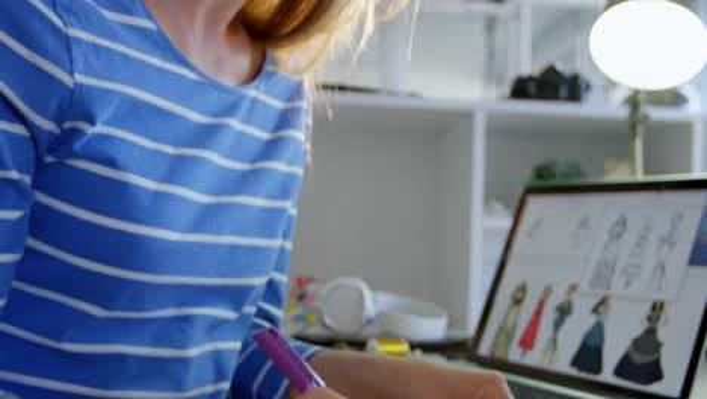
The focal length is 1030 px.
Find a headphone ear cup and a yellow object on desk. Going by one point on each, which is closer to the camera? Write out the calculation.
Headphone ear cup: at (346, 306), depth ≈ 142.7 cm
Yellow object on desk: at (389, 346), depth ≈ 128.5 cm
Comparison: 128.5 < 142.7
Closer to the camera: yellow object on desk
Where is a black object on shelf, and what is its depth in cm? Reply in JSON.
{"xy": [550, 86], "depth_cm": 171.5}
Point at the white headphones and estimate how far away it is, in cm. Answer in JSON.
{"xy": [379, 309], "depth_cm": 148.6}
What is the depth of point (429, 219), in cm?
186.2
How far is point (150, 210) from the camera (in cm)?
98.5
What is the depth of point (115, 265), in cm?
97.1
